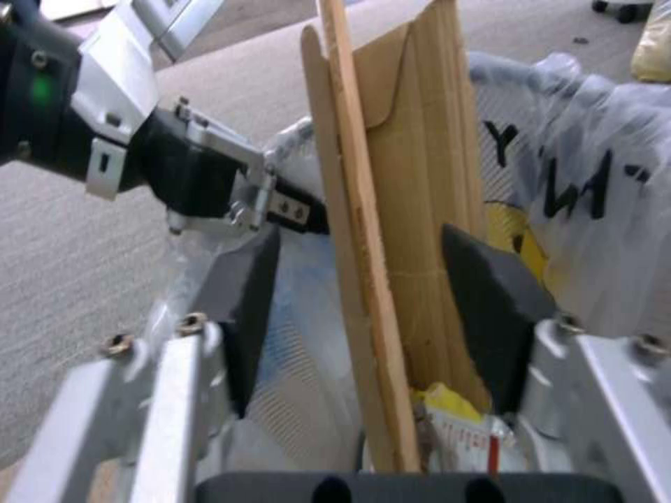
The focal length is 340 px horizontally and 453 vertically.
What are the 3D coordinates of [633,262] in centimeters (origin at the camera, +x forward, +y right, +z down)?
(14.7, 13.0, 0.4)

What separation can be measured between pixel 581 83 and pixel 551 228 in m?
0.06

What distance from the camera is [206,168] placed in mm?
144

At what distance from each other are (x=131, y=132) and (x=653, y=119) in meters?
0.20

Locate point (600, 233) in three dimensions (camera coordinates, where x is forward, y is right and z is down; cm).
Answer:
(15.9, 12.4, -0.6)

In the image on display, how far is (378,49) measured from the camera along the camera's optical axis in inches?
6.59

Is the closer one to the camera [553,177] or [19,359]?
[553,177]

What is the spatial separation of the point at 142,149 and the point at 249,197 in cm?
4.8

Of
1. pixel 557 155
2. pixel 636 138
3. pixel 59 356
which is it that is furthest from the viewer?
pixel 59 356

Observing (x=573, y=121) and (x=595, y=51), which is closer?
(x=573, y=121)

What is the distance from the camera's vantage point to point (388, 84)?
0.17m

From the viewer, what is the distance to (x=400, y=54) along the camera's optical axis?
16.2 centimetres

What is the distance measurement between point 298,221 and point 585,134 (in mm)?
144

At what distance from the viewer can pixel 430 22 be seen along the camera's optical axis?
5.85 inches

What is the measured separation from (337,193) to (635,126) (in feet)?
0.40

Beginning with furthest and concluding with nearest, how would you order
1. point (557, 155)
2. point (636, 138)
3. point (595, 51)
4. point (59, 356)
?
point (595, 51), point (59, 356), point (557, 155), point (636, 138)

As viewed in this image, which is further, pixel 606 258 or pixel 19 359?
pixel 19 359

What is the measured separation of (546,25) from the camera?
5.254ft

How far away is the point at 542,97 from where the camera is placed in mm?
161

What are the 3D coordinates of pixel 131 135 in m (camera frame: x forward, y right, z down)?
(0.140, -0.085, -0.036)

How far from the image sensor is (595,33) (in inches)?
55.60

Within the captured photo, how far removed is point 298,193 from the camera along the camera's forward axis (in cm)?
19.6

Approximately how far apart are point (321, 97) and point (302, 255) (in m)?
0.09
